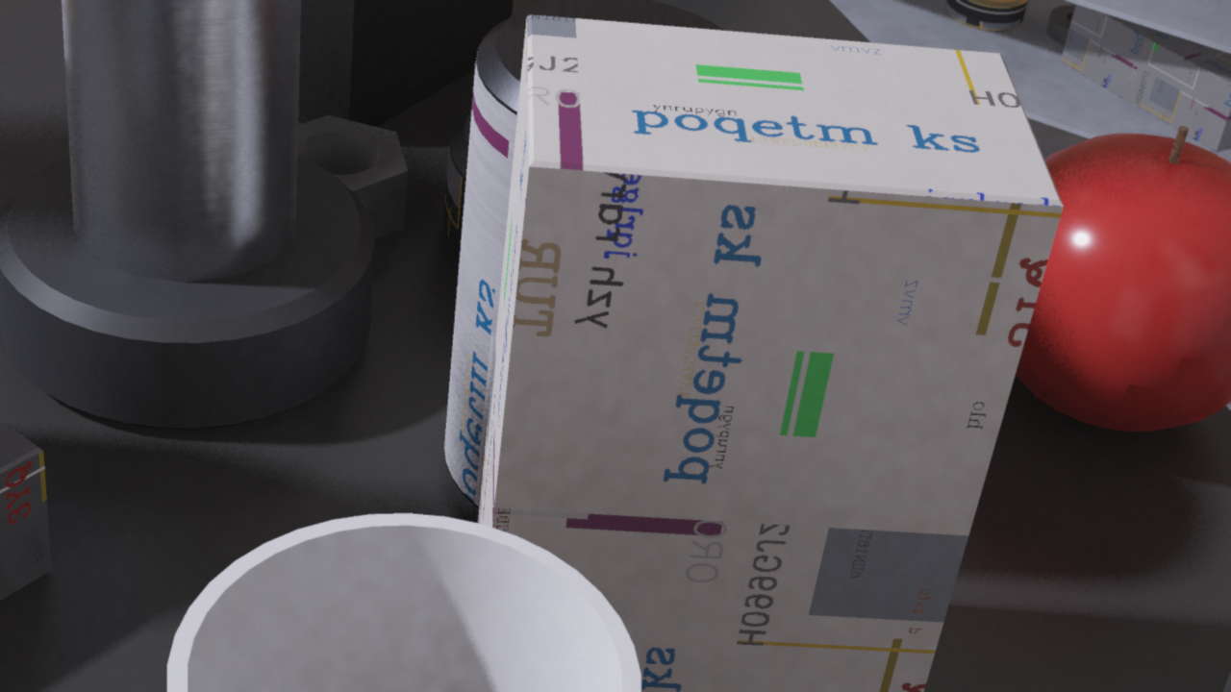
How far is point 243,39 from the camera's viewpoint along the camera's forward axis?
48.2 centimetres

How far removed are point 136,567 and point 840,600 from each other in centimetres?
17.1

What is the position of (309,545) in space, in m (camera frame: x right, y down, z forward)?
(-0.051, 0.033, 0.339)

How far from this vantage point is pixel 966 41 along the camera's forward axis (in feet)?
6.95

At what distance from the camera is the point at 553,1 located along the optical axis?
0.47m

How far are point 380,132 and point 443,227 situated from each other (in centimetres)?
3.5

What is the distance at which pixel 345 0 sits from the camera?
2.023ft

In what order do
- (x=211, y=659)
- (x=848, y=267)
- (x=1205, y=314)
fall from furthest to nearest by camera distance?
1. (x=1205, y=314)
2. (x=848, y=267)
3. (x=211, y=659)

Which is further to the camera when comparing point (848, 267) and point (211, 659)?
point (848, 267)

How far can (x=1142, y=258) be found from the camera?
519 mm

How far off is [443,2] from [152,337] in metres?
0.20

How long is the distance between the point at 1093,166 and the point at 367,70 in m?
0.23

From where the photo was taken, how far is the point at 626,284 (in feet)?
1.22

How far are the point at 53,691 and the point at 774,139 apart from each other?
0.672ft

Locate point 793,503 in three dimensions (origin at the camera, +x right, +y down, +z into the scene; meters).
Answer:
(0.036, 0.031, 0.405)

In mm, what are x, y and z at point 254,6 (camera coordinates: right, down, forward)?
(-85, -80, 479)

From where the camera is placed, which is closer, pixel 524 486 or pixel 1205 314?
pixel 524 486

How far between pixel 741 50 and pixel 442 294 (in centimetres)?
20.5

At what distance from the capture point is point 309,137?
1.993ft

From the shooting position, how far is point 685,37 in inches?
15.74

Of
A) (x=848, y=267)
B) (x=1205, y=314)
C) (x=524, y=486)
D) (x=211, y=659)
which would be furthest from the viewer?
(x=1205, y=314)

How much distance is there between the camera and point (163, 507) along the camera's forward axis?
0.50m
